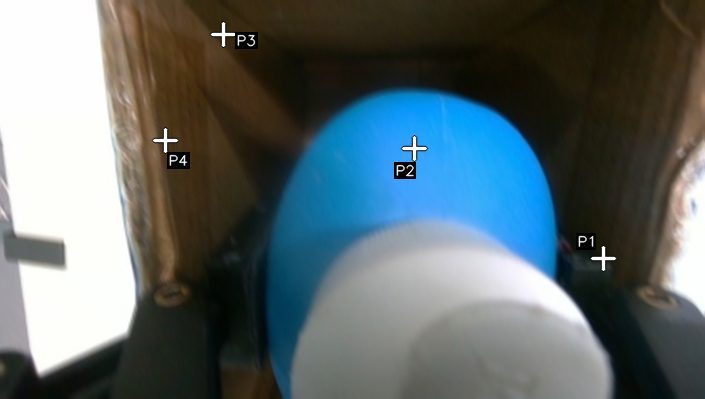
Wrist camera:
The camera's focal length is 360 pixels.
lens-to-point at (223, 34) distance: 93 mm
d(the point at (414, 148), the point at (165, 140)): 48 mm
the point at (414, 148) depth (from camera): 73 mm
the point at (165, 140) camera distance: 67 mm
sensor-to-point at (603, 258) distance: 72 mm
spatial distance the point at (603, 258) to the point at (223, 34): 102 mm
